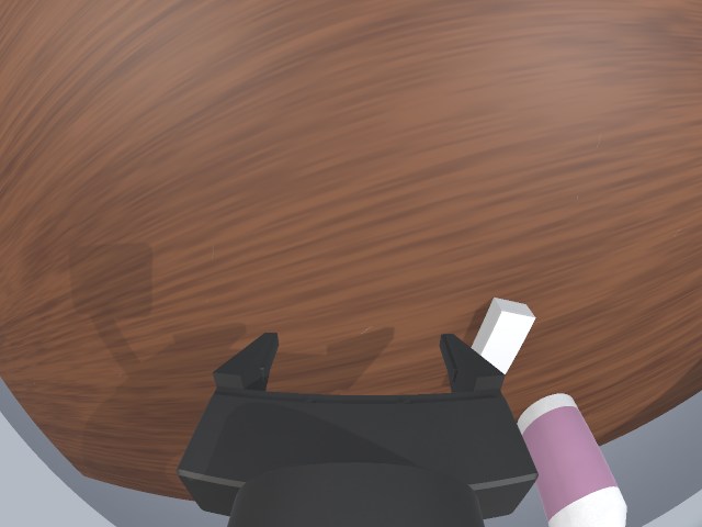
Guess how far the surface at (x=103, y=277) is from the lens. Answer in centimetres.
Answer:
About 21.0 cm from the camera.
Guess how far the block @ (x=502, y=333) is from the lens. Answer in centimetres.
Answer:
About 18.3 cm from the camera.
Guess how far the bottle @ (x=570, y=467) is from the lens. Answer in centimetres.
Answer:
About 16.1 cm from the camera.
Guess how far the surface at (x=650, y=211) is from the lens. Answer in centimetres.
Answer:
About 15.9 cm from the camera.
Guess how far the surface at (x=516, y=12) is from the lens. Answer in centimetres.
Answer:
About 12.6 cm from the camera.
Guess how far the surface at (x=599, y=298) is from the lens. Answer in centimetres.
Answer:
About 18.6 cm from the camera.
